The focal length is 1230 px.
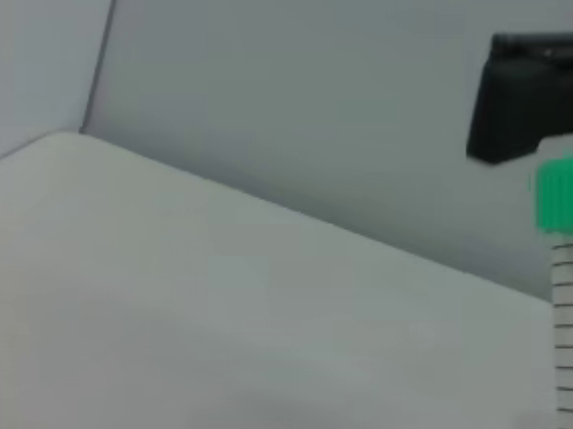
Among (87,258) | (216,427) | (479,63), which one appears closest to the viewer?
(216,427)

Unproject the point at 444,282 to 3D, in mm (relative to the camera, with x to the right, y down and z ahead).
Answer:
(96, 42, 742)

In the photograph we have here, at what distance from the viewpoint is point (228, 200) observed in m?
0.760

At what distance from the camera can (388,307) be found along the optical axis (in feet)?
2.247

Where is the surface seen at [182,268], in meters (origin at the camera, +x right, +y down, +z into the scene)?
(-0.055, 0.029, 0.654)

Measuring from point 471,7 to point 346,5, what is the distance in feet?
0.252

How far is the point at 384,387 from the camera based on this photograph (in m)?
0.600

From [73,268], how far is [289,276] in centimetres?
12.6

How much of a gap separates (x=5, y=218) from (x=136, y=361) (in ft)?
0.458

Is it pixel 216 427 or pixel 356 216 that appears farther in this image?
pixel 356 216

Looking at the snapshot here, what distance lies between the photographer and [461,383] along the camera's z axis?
2.051 feet

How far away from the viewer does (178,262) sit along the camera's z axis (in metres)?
0.658

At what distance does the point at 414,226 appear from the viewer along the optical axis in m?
0.784

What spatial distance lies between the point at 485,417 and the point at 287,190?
24.7 cm

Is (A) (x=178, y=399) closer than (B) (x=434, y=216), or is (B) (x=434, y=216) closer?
(A) (x=178, y=399)

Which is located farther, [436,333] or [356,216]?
[356,216]

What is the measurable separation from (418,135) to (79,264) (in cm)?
24.5

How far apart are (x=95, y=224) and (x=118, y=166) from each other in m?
0.093

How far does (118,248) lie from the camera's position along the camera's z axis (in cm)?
65.4

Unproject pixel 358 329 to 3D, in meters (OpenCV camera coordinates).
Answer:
(0.038, 0.061, 0.650)

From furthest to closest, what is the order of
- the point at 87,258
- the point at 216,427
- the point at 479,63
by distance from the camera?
the point at 479,63, the point at 87,258, the point at 216,427

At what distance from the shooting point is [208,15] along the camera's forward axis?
0.774 meters

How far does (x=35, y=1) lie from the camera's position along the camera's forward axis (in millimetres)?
671
